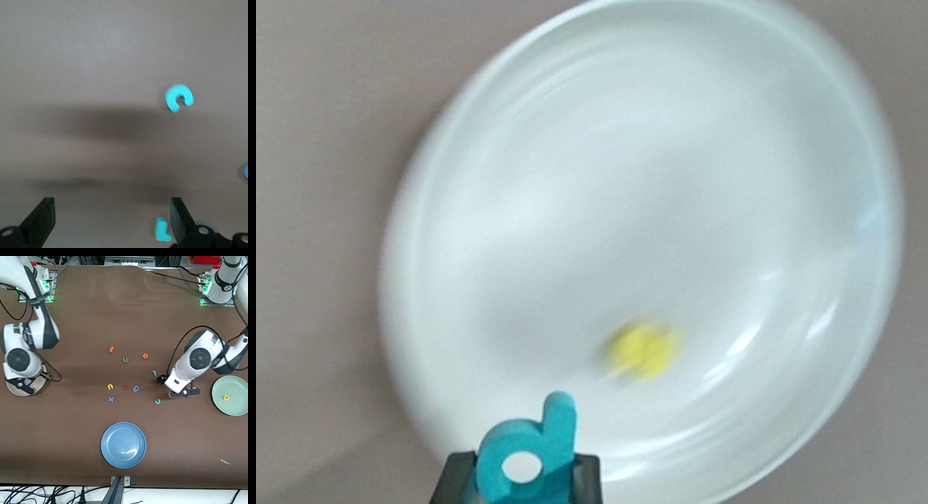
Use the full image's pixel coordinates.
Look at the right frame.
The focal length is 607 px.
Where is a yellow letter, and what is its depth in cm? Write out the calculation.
Pixel: (644, 348)
Edge pixels: (640, 322), (640, 380)
Size in pixels = 380 - 322 = 58 px
True size ~ 2.4 cm
Depth = focal length * true size / size in pixels = 607 * 2.4 / 58 = 25.1 cm
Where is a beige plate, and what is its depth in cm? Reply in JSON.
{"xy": [748, 100], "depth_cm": 22.9}
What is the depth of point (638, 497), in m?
0.25
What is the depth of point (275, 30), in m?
0.18
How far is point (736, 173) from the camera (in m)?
0.24
